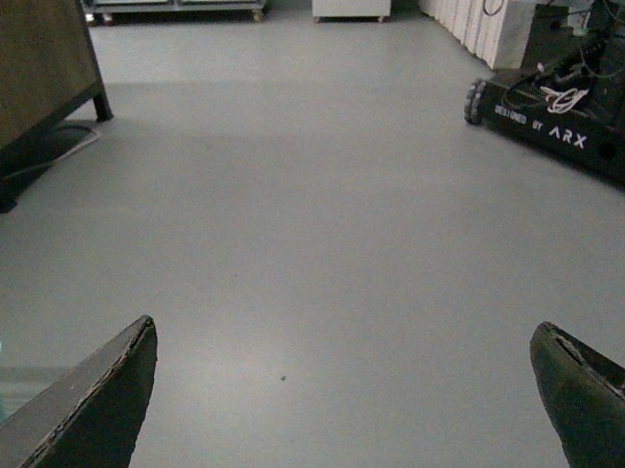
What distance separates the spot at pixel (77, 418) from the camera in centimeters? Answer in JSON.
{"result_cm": 6.9}

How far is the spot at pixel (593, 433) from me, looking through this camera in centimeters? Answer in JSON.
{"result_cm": 8.2}

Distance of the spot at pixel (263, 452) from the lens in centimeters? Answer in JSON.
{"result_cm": 58.7}

